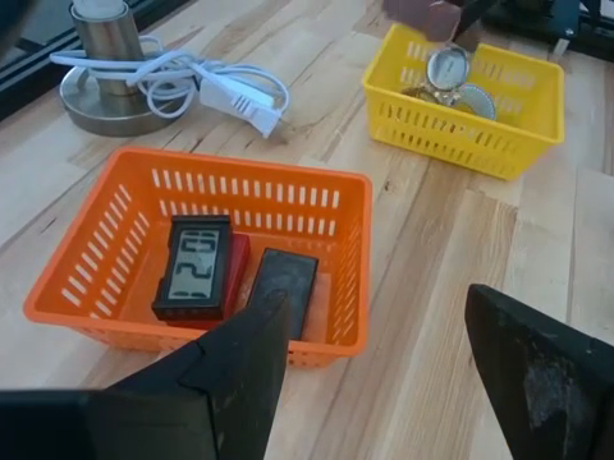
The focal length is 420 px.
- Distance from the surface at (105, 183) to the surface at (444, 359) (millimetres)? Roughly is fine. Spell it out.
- Two hundred twenty millimetres.
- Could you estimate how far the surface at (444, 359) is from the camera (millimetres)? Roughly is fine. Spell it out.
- Two hundred forty millimetres.
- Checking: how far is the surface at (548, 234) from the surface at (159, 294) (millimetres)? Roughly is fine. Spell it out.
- Two hundred seventy-four millimetres.
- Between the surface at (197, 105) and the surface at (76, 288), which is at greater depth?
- The surface at (197, 105).
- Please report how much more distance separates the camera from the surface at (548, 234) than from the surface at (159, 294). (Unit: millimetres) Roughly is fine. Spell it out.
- Seventy-three millimetres.
